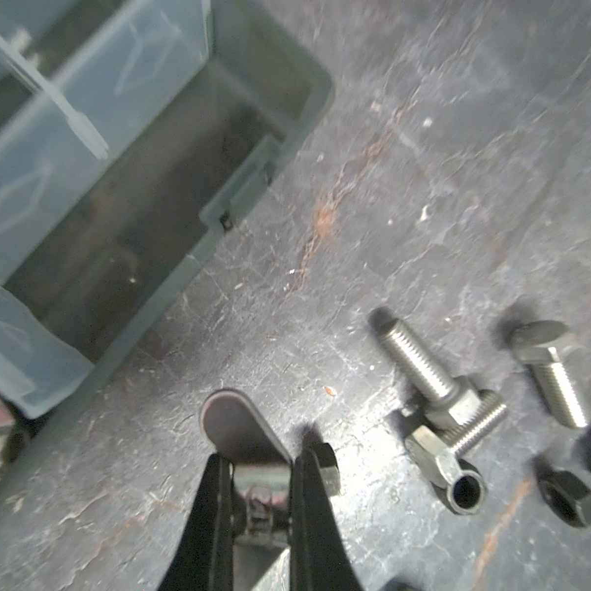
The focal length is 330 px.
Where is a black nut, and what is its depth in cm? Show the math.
Position in the image: (568, 495)
Opposite edges: (556, 514), (585, 484)
Size in the image = sqrt((585 - 556)**2 + (514 - 484)**2) = 42 px
Real size ~ 2.2 cm
Distance = focal length * real size / size in the image = 330 * 2.2 / 42 = 17.3 cm
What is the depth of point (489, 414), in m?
0.16
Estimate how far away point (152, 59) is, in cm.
13.2
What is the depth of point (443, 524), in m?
0.17
